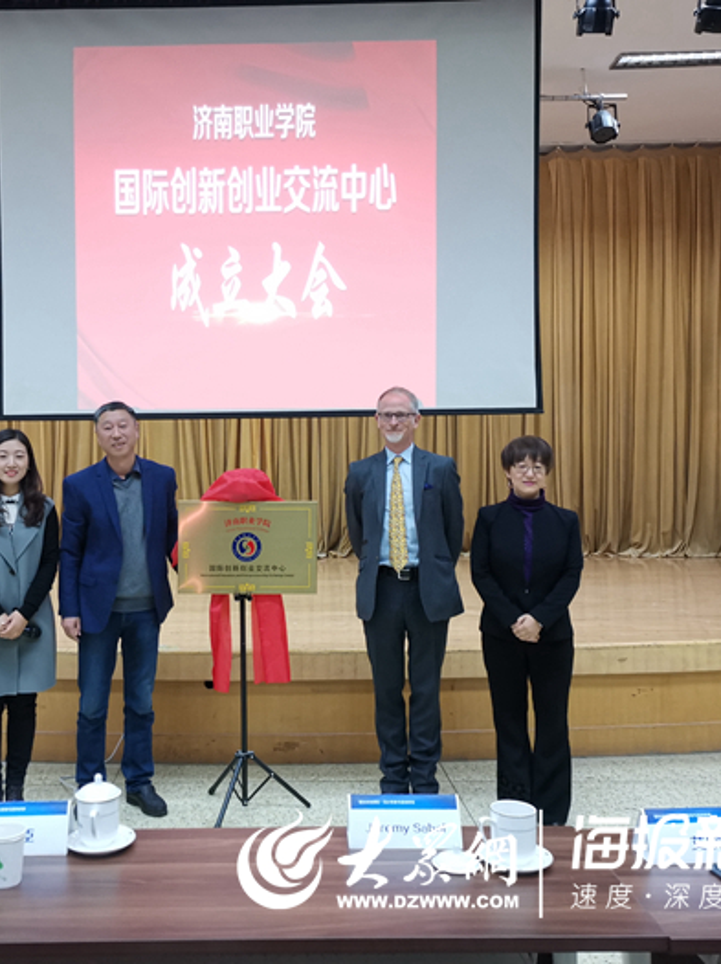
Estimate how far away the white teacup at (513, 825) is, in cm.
172.8
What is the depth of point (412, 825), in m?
1.81
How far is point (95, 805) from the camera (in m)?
1.81
